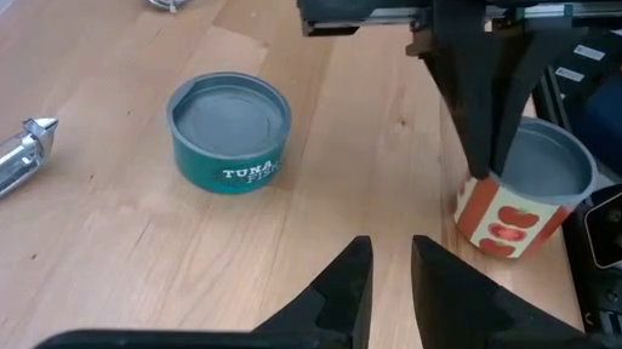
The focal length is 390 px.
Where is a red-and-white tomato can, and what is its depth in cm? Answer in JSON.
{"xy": [525, 196], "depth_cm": 19.8}
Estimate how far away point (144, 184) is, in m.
0.21
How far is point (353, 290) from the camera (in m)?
0.07
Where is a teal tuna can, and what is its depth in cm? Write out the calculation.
Location: (229, 130)
Edges: (228, 72), (228, 193)
Apparent span = 193 − 72 = 121 px
True span ≈ 7.2 cm
Distance = focal length × true span / apparent span = 390 × 7.2 / 121 = 23.2 cm
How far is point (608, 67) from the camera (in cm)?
62.6
